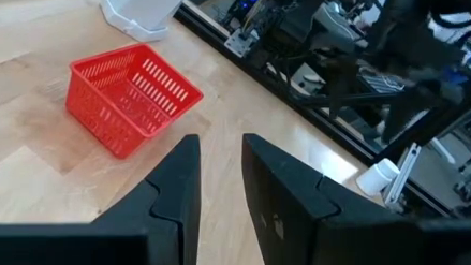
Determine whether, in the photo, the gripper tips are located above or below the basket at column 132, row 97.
The gripper tips appear below the basket at column 132, row 97 in the photo.

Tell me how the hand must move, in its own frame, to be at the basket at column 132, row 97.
Go 3.3 in to the left, 4.8 in down and 13.3 in forward.

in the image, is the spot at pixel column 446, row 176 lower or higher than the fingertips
In the image, the spot at pixel column 446, row 176 appears lower than the fingertips.

